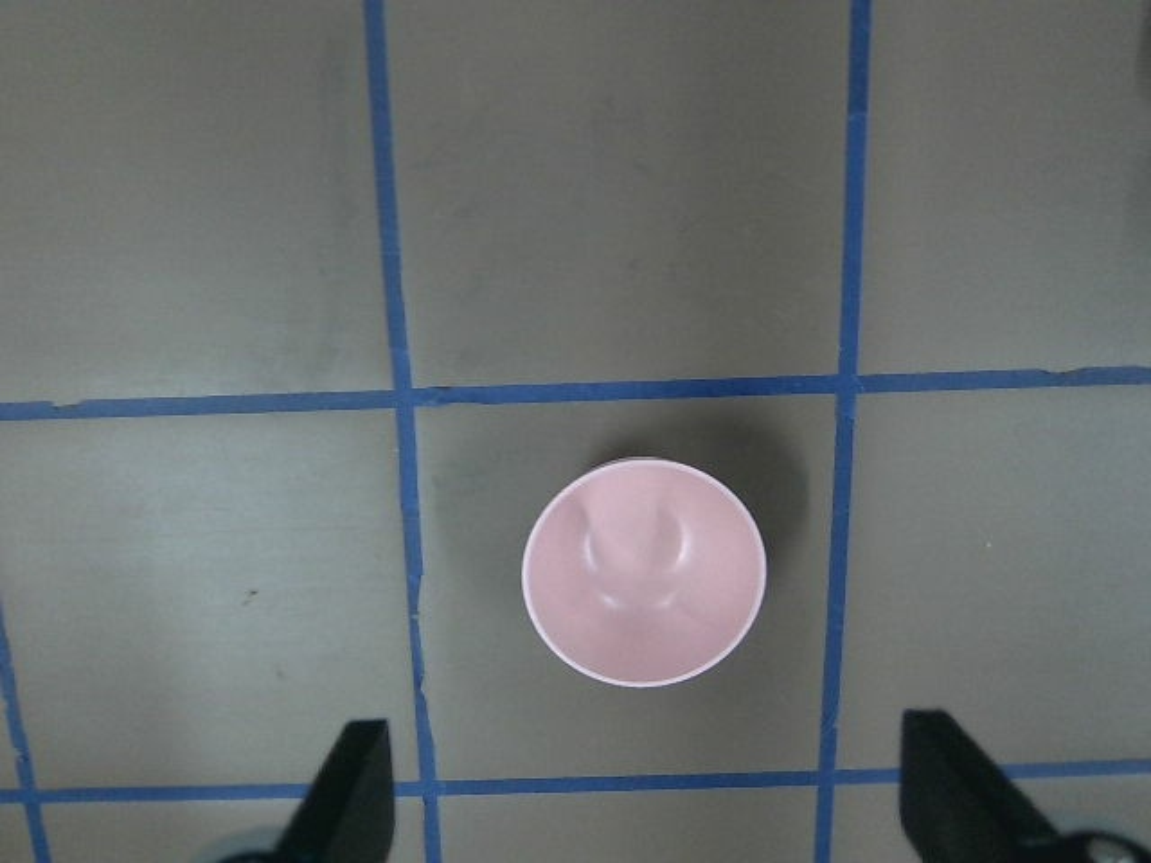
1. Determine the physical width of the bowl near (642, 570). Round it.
12 centimetres
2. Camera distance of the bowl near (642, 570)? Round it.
About 47 centimetres.
